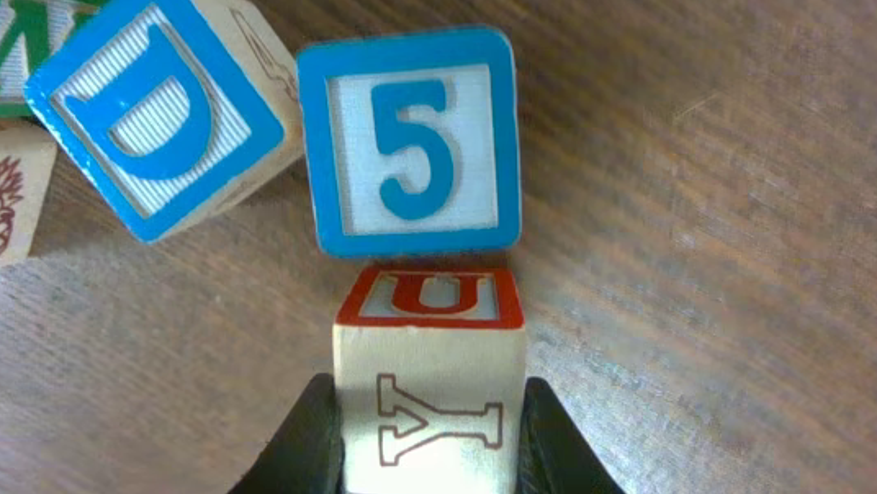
Prompt: gap between jaw tips and the block @ column 427, row 342? Give it in cm.
Response: 2.2

